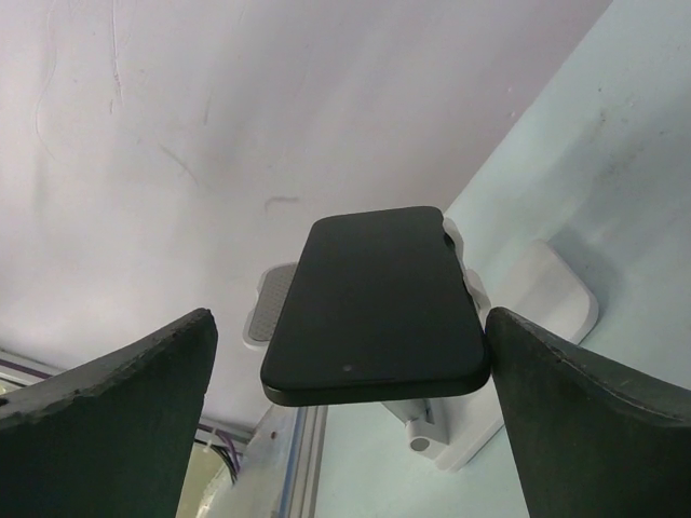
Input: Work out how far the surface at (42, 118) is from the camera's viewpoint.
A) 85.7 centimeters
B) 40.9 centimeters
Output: B
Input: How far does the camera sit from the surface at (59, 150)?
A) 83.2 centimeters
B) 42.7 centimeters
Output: B
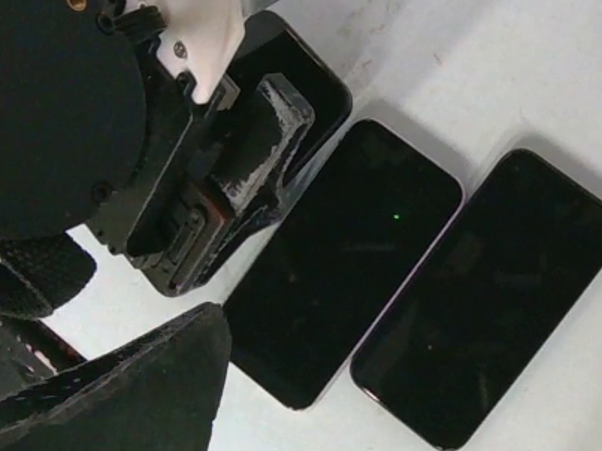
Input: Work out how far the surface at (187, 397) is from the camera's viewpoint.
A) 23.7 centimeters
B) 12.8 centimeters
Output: B
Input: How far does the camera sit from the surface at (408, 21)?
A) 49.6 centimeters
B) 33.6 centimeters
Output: B
